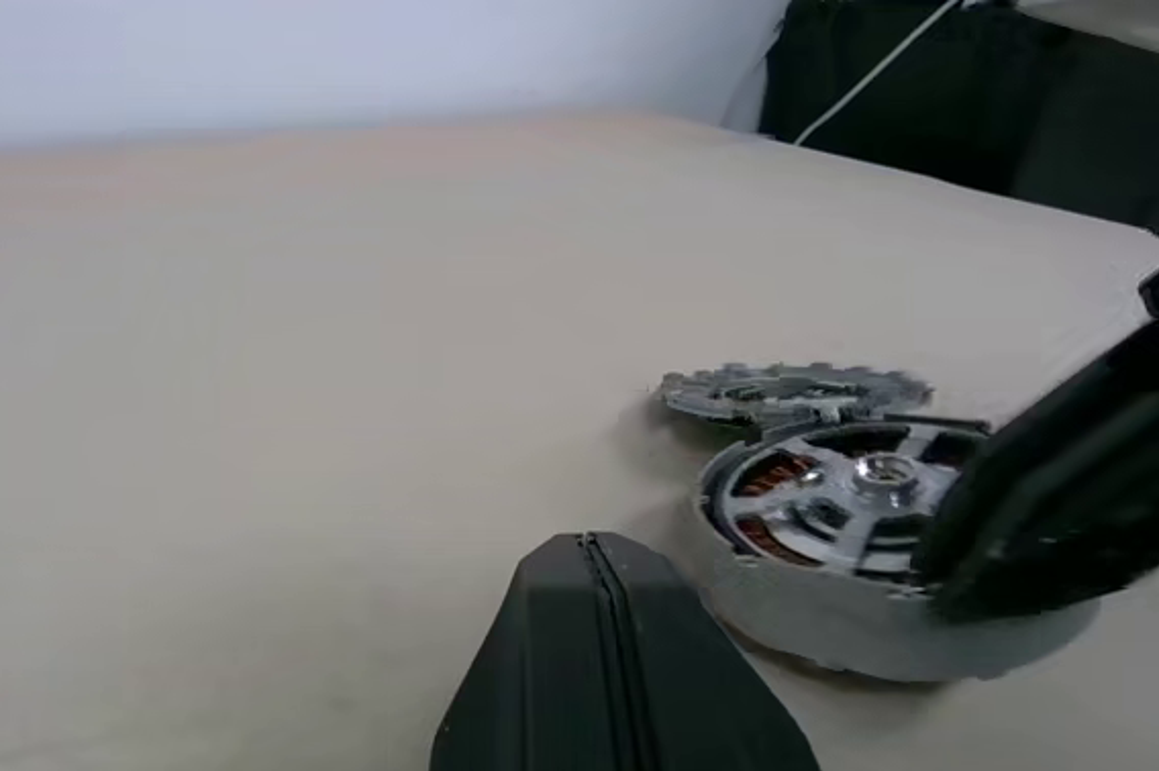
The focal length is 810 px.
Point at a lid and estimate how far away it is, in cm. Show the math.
Position in the image: (798, 390)
Edge pixels: (660, 396), (929, 396)
Apparent size = 929 - 660 = 269 px
Physical size: about 8.7 cm
Depth = focal length * physical size / apparent size = 810 * 8.7 / 269 = 26.2 cm
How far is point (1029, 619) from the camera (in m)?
0.159
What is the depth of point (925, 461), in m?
0.216
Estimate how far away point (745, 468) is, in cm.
21.0
